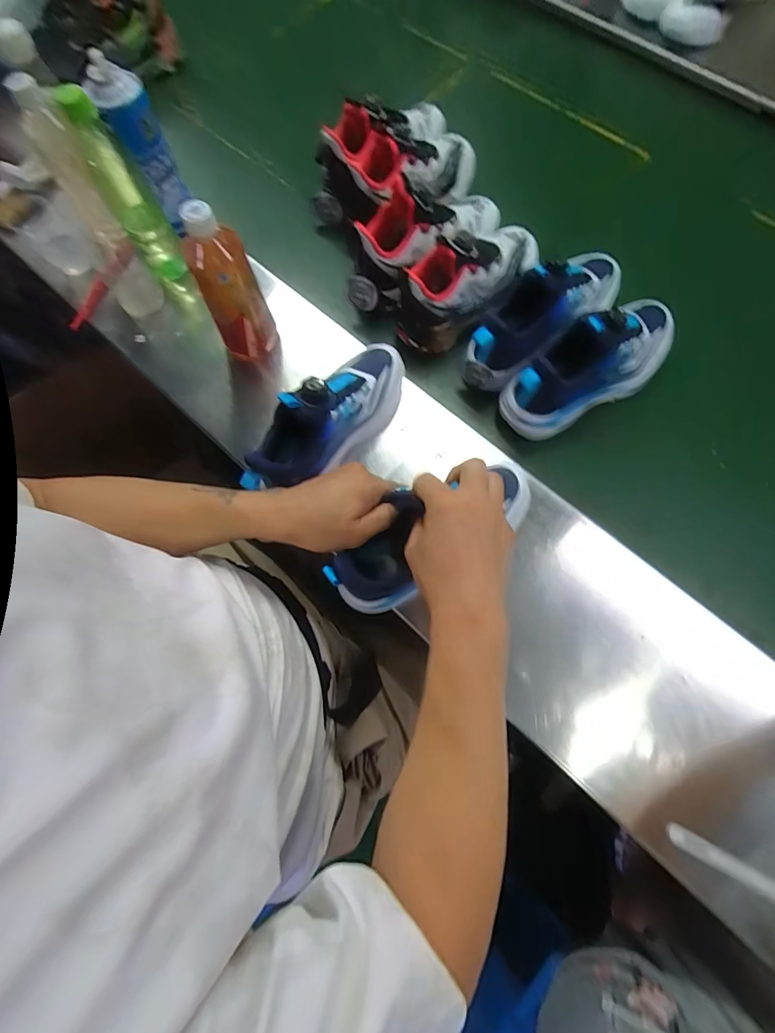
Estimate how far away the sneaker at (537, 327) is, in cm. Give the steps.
Opposite edges: (463, 381), (618, 263)
Physical size parallel to the image plane ≈ 25.9 cm
Size in pixels = √((618 - 463)² + (381 - 263)²) = 195 px
Focal length ≈ 440 px
Distance from the camera = focal length × physical size / size in pixels = 440 × 25.9 / 195 = 58.4 cm
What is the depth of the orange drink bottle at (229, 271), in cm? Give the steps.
Opposite edges: (191, 198), (261, 363)
Physical size parallel to the image plane ≈ 21.6 cm
Size in pixels = √((261 - 191)² + (363 - 198)²) = 179 px
Distance from the camera = focal length × physical size / size in pixels = 440 × 21.6 / 179 = 53.1 cm
